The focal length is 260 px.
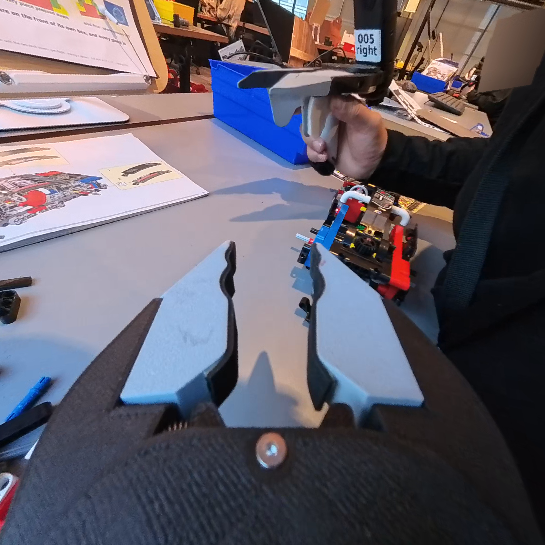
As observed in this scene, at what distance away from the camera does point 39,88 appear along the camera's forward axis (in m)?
0.305

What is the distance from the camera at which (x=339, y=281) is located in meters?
0.101

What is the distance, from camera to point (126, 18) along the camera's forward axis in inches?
15.67

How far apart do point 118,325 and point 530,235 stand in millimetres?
287

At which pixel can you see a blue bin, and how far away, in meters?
[249,106], 0.502 meters

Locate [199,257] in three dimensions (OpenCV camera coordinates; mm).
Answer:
(-72, -16, 256)

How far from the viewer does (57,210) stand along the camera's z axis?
0.829ft

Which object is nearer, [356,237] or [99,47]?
[356,237]

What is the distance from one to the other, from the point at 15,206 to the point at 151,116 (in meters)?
0.366

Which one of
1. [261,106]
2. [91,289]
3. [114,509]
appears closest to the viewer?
[114,509]

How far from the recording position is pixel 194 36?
1679mm

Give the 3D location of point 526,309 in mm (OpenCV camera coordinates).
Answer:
(158, 23, 161)

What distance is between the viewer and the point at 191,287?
3.85 inches

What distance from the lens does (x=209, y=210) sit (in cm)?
31.8

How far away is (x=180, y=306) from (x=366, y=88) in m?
0.309

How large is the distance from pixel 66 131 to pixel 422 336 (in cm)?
52.5

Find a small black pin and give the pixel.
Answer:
(305,306)

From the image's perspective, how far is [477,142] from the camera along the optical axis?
34.0 cm

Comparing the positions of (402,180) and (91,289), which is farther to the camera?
(402,180)
